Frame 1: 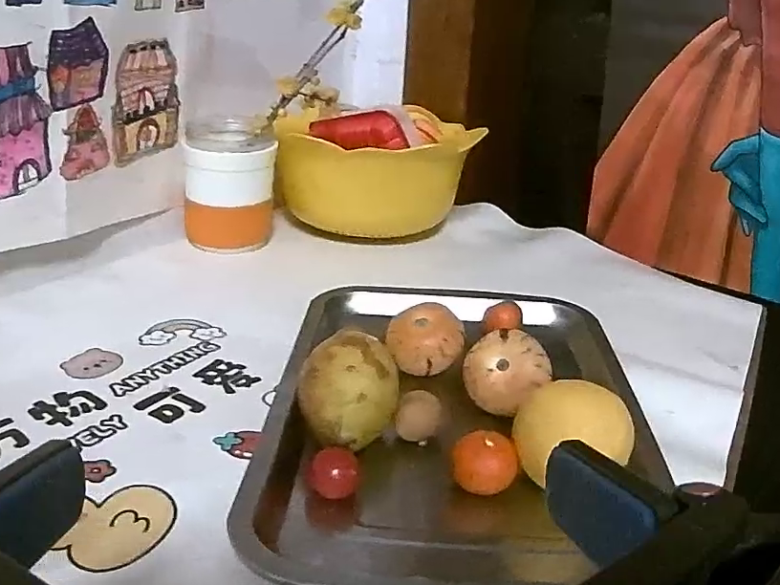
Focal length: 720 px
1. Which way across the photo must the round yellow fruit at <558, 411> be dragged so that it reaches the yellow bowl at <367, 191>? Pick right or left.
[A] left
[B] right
A
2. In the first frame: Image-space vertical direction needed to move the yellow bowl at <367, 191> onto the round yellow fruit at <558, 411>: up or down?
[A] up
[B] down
B
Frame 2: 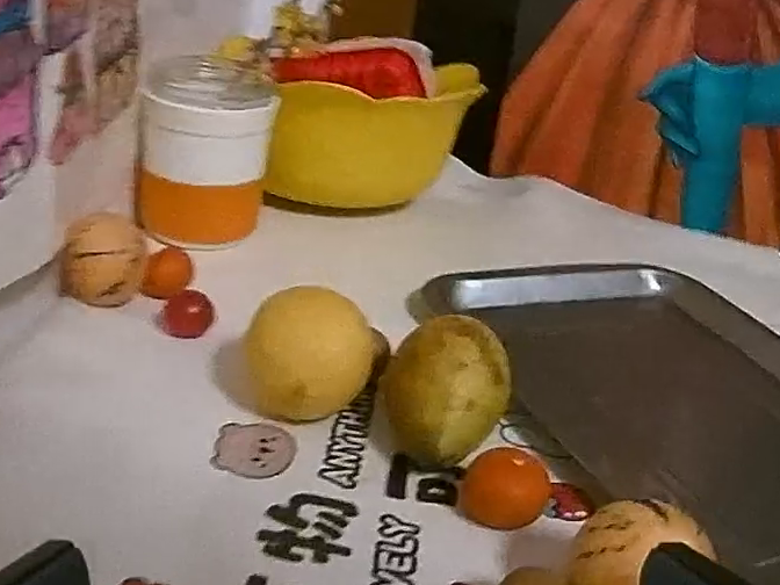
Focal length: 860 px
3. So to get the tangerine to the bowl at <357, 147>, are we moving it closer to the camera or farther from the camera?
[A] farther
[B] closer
A
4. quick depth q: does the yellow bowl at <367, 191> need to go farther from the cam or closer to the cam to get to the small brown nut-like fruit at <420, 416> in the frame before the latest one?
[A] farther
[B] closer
B
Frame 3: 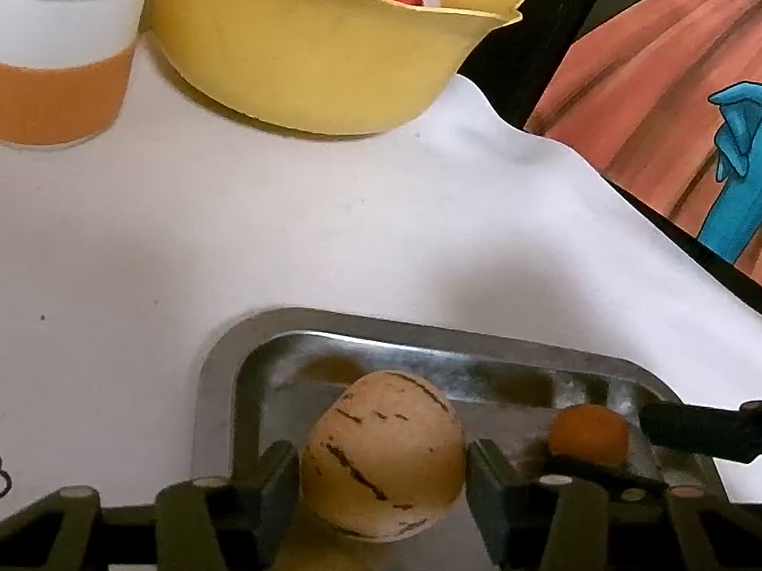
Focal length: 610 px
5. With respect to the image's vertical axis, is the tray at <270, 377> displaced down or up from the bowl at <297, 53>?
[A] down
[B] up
A
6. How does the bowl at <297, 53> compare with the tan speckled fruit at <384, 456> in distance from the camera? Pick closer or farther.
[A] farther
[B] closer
A
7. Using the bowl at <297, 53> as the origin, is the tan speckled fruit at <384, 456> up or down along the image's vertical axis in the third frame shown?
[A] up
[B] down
B
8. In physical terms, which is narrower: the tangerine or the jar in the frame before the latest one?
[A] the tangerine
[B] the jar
A
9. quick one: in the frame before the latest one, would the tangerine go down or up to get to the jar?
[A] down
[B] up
B
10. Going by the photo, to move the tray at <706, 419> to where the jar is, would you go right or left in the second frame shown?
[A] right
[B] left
B
